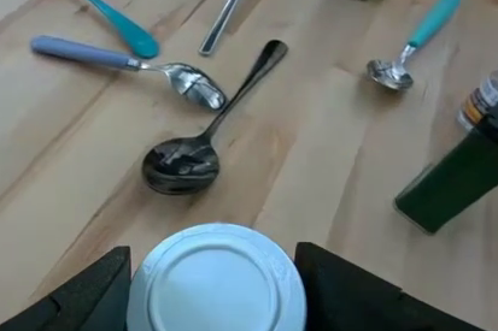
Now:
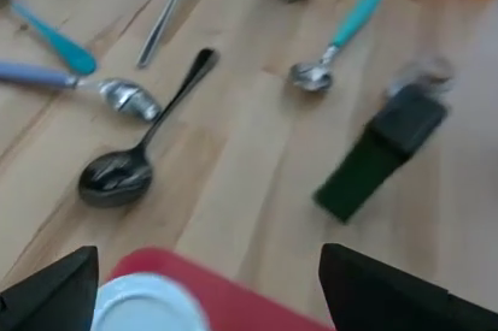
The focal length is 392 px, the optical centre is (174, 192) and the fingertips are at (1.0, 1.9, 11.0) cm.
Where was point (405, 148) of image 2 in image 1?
out of view
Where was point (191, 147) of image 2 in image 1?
[258, 140]
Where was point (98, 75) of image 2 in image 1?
[160, 59]
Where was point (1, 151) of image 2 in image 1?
[58, 129]
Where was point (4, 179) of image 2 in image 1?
[60, 159]
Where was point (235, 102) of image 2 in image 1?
[306, 97]
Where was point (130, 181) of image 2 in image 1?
[201, 168]
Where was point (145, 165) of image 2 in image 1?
[213, 154]
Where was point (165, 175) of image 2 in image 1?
[232, 167]
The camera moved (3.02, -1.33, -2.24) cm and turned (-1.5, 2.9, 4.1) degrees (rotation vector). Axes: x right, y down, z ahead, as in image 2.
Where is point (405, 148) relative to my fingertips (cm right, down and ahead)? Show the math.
Match in image 1: out of view, so can't triangulate
Depth by eye ≈ 21.1 cm
Right of the camera = (x - centre x) × depth / focal length = (405 - 174) × 21.1 / 392 = 12.4 cm
Down from the camera = (y - centre y) × depth / focal length = (148 - 192) × 21.1 / 392 = -2.4 cm
Offset = (right, down, depth) - fingertips = (12.4, -2.4, 21.1) - (1.0, 1.9, 11.0) = (11.4, -4.3, 10.1) cm
Is that point where the fingertips would close? no
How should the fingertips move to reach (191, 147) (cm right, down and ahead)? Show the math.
Match in image 1: (258, 140)
Lens distortion: small
Without the rotation = (258, 140) rotated by (1.5, -2.9, -4.1) degrees = (234, 125)
Shift in x = 234 - 191 = 43 px
Pixels from centre = 234 - 174 = 60 px
Depth = (focal length × move right - pixels from centre × move ahead) / shift = (392 × 3.02 - 60 × (-2.24)) / 43 = (1183.84 - (-134.4)) / 43 = 1318.24 / 43 = 30.7 cm
Right of the camera = (x - centre x) × depth / focal length = (191 - 174) × 30.7 / 392 = 1.3 cm
Down from the camera = (y - centre y) × depth / focal length = (147 - 192) × 30.7 / 392 = -3.5 cm
Offset = (right, down, depth) - fingertips = (1.3, -3.5, 30.7) - (1.0, 1.9, 11.0) = (0.3, -5.4, 19.7) cm
Is that point where the fingertips would close? no
